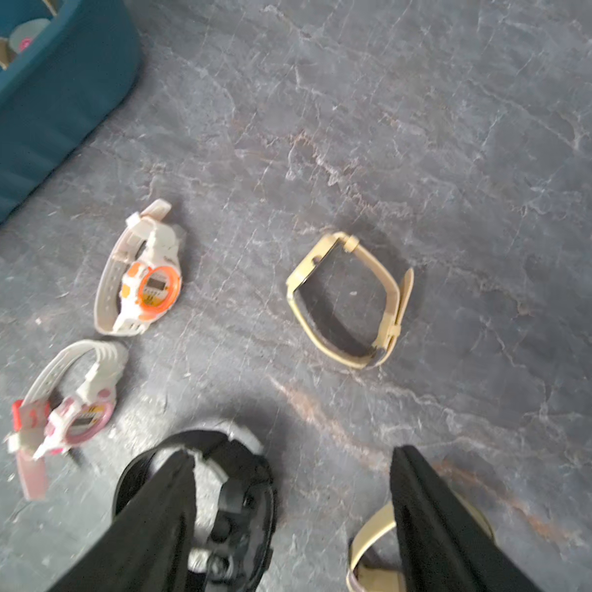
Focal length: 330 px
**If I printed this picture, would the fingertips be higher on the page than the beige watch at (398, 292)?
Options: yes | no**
no

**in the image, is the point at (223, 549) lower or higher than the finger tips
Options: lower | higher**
lower

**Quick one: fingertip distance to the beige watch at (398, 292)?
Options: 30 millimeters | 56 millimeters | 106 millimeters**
106 millimeters

